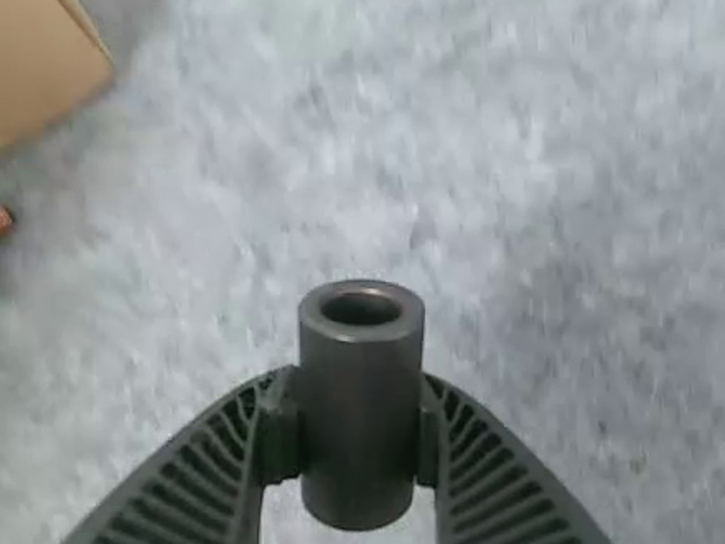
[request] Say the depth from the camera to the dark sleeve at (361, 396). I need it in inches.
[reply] 4.4 in
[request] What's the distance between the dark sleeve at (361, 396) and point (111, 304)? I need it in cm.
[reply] 17.0 cm
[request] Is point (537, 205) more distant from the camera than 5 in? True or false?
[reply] true
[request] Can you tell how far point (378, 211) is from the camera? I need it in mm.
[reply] 252 mm
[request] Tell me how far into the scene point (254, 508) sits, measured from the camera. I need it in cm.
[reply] 10.4 cm
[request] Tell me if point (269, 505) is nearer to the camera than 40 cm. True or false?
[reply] true
